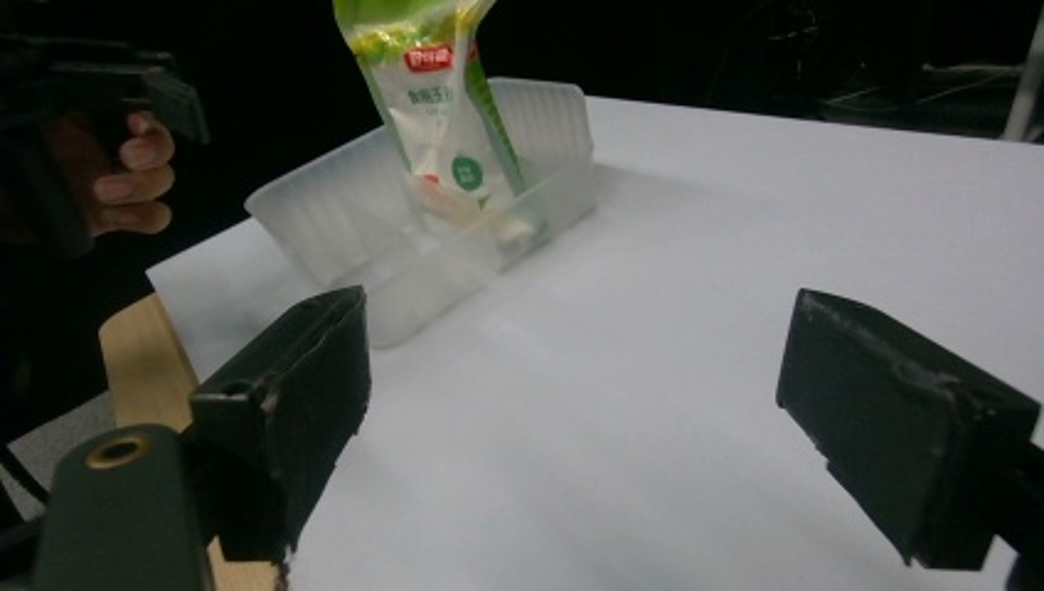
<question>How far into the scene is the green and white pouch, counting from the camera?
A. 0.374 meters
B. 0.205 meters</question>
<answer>A. 0.374 meters</answer>
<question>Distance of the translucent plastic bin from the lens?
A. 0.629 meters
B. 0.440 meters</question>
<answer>B. 0.440 meters</answer>
